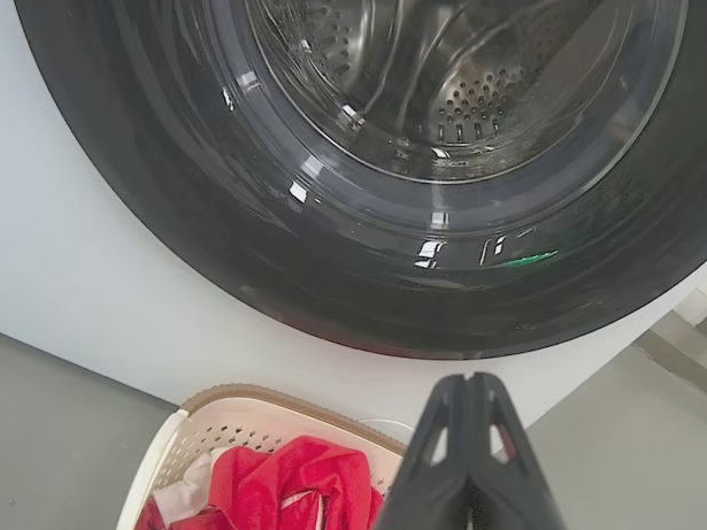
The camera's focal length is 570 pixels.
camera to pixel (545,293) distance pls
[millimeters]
408

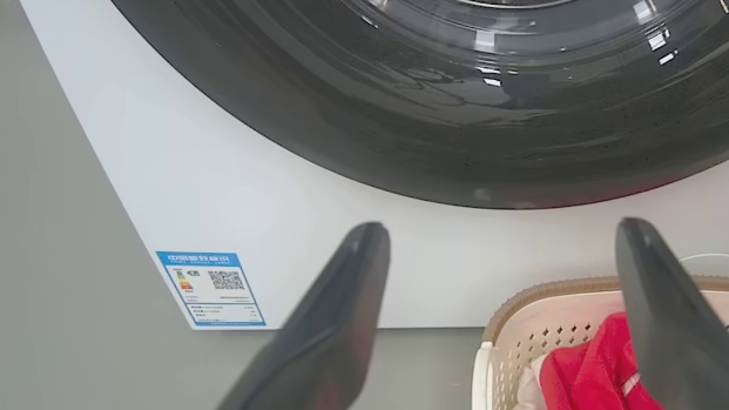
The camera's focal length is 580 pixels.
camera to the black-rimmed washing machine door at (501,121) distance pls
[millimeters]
349

